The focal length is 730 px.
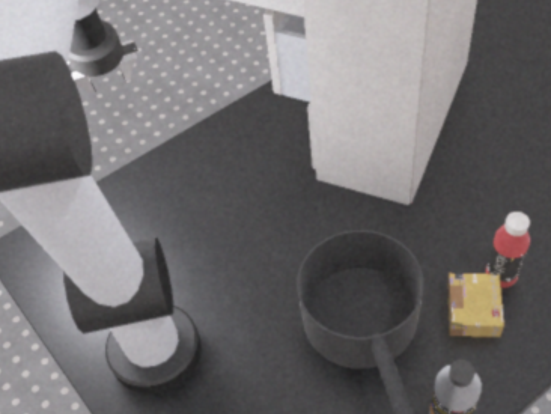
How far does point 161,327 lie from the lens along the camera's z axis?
94.6cm

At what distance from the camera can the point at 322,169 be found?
1.18 m

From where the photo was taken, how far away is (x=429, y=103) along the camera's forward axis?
1053mm

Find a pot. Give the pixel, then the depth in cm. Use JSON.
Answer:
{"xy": [365, 303], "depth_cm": 105.4}

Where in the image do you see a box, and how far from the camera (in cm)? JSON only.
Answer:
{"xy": [474, 304], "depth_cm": 100.1}

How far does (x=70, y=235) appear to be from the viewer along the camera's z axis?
0.68m

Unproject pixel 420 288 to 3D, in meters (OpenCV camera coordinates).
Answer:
(0.195, 0.109, 0.969)

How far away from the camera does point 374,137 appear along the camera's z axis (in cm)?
106.7

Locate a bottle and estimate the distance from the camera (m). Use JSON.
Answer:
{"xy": [509, 249], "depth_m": 0.976}

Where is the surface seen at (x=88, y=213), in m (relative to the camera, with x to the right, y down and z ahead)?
(-0.165, 0.006, 0.675)

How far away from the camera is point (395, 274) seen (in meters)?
1.06

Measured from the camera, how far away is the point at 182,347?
1.01m

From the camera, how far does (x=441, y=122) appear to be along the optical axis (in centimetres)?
123.7

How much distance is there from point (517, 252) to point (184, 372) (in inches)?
18.93
